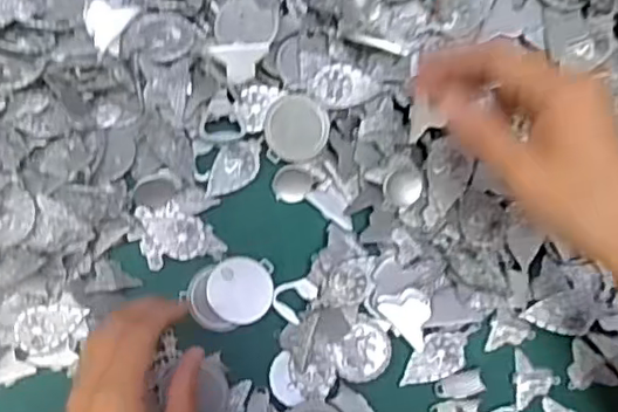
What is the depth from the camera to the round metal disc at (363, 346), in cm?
41.0
